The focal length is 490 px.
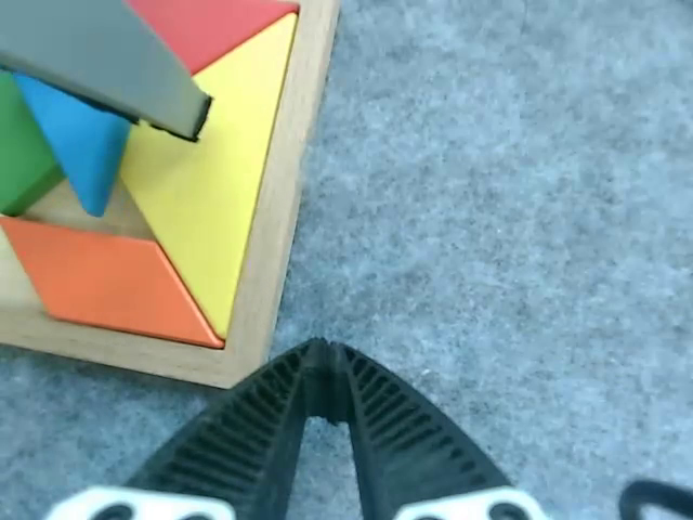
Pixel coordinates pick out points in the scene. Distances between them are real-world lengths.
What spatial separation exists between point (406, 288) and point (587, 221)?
0.054 metres

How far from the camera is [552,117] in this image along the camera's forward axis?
0.141 m

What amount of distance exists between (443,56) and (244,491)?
4.99 inches

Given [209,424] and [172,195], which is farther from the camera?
[172,195]

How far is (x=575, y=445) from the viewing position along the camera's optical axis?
130 millimetres

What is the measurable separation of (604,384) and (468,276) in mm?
46

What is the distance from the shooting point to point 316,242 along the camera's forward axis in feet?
0.459

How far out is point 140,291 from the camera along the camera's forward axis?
0.428 ft

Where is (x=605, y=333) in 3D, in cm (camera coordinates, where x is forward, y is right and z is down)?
(13.4, 6.7, 2.0)

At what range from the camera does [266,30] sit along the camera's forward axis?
140 millimetres

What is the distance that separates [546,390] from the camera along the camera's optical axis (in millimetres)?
133

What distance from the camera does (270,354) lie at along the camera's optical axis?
0.135m

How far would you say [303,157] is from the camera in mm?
137

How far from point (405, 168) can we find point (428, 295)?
0.122 feet

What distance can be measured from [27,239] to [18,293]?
0.018m

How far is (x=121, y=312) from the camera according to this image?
13.0 centimetres

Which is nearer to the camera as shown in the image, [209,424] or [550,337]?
[209,424]

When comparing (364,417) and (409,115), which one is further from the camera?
(409,115)

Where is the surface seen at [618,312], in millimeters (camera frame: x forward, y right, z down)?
(134, 71, 14)

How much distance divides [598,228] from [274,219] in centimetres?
9.0

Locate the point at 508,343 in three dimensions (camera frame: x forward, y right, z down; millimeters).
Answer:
(134, 41, 23)
